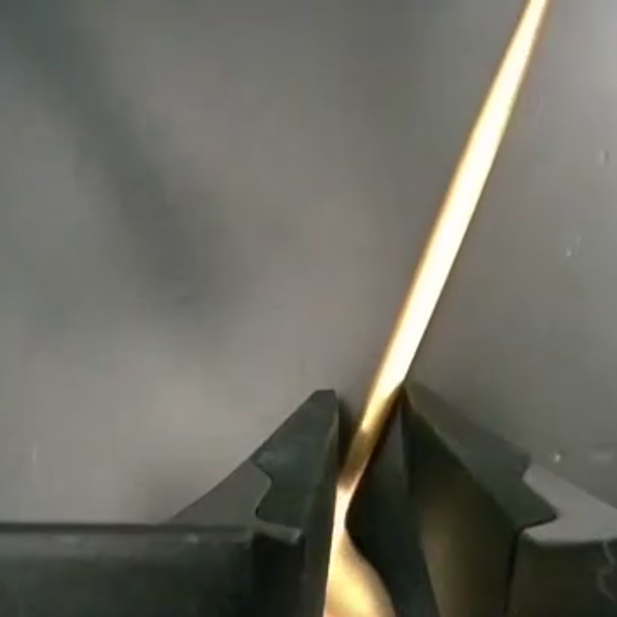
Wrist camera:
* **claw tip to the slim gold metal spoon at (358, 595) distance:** 3.3 cm
